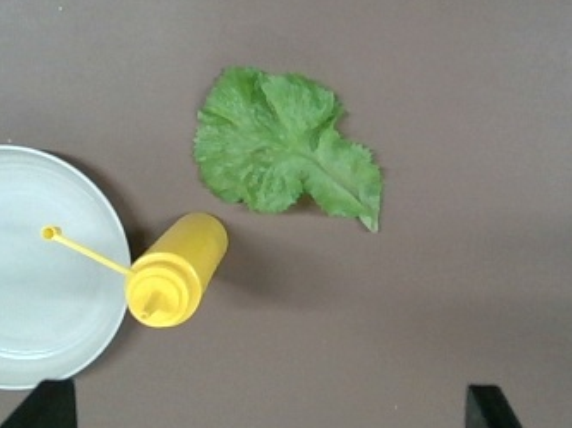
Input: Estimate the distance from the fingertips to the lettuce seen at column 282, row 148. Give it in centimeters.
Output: 37.7 cm.
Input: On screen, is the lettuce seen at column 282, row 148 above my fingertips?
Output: Yes.
